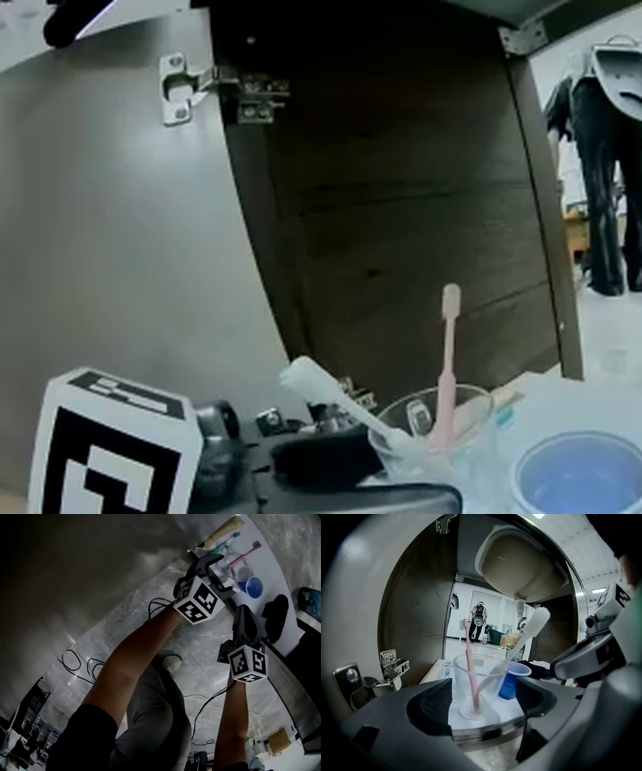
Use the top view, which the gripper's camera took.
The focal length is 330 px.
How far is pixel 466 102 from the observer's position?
39.2 cm

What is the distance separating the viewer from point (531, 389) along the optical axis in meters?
0.304

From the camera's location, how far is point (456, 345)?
338mm

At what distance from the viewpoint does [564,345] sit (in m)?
0.399

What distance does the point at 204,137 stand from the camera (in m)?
0.270

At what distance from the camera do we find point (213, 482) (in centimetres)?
12.6

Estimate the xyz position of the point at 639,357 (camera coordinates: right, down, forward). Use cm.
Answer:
(86.3, 23.1, 60.7)

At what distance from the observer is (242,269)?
263mm

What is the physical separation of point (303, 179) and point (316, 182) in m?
0.012

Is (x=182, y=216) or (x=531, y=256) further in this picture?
(x=531, y=256)

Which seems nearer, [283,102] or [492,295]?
[283,102]

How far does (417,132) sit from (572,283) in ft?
1.093

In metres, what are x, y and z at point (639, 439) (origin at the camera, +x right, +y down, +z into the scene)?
(0.244, 0.136, 0.152)

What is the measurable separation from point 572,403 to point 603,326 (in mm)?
1030

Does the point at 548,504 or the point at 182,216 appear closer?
the point at 548,504

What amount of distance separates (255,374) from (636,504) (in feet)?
0.830

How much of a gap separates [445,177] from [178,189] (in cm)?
26.2

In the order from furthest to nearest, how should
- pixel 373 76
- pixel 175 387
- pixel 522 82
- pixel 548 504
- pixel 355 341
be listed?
pixel 522 82 > pixel 373 76 > pixel 355 341 > pixel 175 387 > pixel 548 504

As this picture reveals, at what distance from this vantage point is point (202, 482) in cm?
12.5

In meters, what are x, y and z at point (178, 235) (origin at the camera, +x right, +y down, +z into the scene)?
(-0.101, -0.017, 0.255)

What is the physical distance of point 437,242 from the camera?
1.145 feet

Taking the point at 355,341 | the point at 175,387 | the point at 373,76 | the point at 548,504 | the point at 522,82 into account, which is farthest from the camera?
the point at 522,82

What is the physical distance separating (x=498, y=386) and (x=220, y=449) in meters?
0.339
